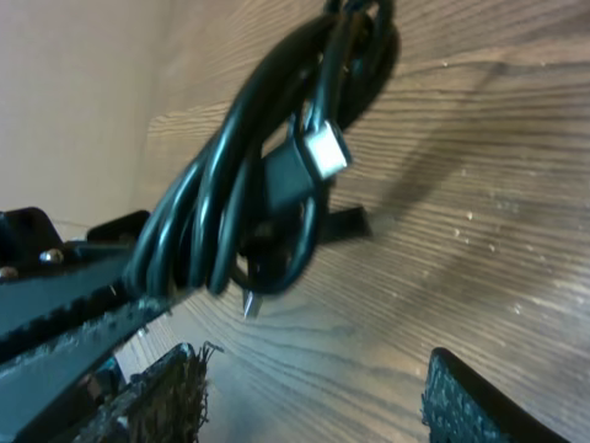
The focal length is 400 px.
the point at (80, 363) z-depth - 12 centimetres
the point at (76, 37) z-depth - 69 centimetres
the point at (197, 129) z-depth - 54 centimetres
